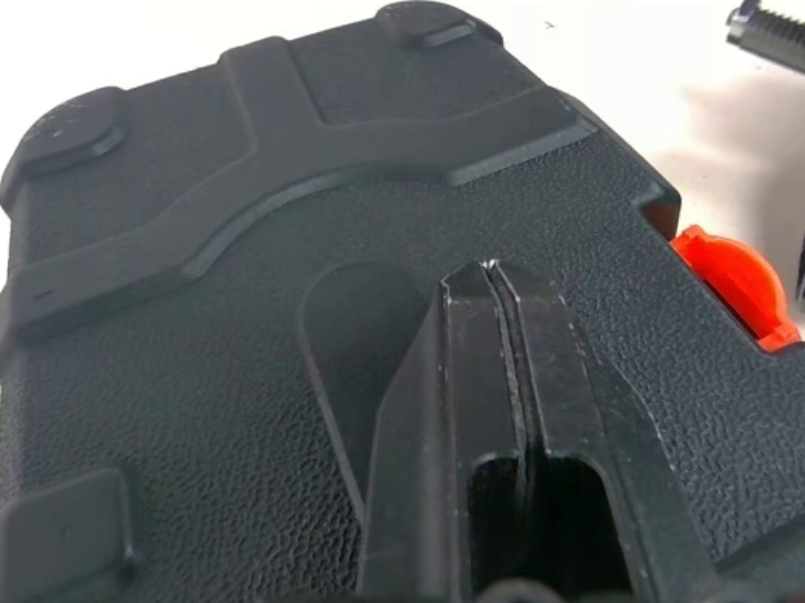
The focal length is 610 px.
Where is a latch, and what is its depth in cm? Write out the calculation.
Pixel: (731, 285)
Endpoints: (694, 226), (797, 340)
Size in the image = sqrt((797 - 694)**2 + (340 - 226)**2) = 154 px
Physical size ~ 2.7 cm
Depth = focal length * physical size / size in the image = 610 * 2.7 / 154 = 10.7 cm
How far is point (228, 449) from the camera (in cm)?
9.3
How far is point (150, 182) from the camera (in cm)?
13.3
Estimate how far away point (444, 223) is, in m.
0.119
